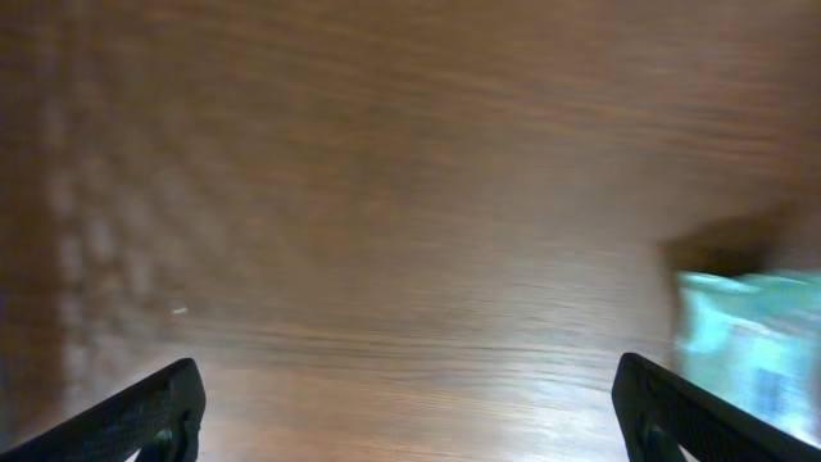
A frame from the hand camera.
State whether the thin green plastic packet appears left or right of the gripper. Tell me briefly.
Easy: right.

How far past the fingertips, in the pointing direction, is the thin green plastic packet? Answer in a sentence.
The thin green plastic packet is 12.4 cm ahead.

